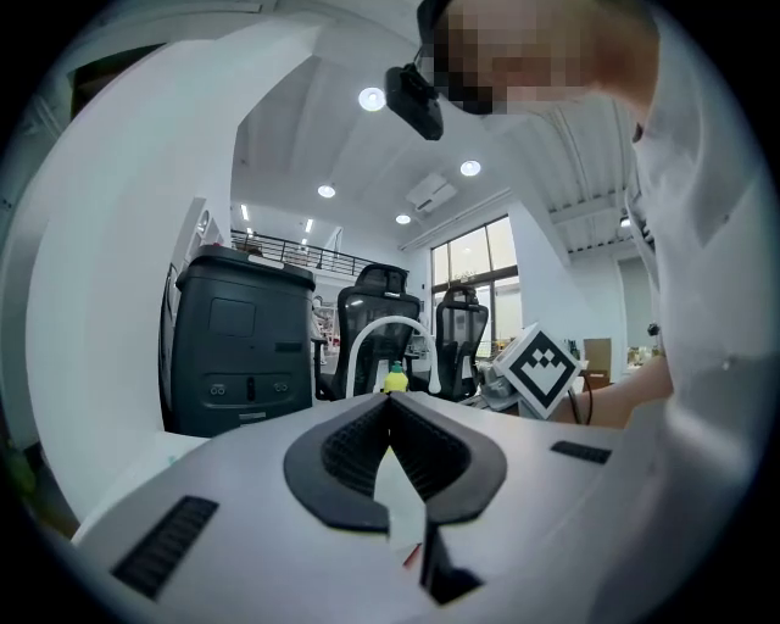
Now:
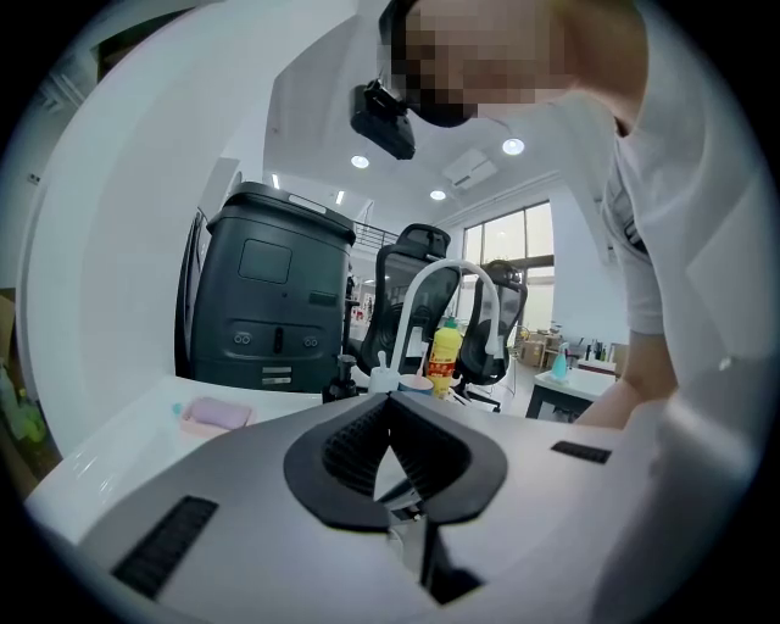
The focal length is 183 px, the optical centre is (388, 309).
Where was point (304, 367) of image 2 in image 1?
[277, 411]
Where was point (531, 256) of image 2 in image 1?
[496, 268]
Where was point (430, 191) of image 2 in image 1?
[396, 216]
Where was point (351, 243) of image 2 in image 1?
[312, 288]
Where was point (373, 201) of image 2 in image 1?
[342, 228]
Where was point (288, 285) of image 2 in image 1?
[254, 338]
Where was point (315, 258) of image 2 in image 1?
[278, 310]
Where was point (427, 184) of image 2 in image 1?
[392, 209]
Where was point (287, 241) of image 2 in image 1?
[250, 297]
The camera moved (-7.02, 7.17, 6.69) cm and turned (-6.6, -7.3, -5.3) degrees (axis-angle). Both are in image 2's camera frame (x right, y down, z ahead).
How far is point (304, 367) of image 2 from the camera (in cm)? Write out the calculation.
Match in image 1: (277, 411)
Lens distortion: too large to triangulate
Estimated depth ~ 61.1 cm
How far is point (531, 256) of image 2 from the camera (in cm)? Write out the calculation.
Match in image 1: (496, 268)
Lens distortion: too large to triangulate
Estimated depth ~ 414.2 cm
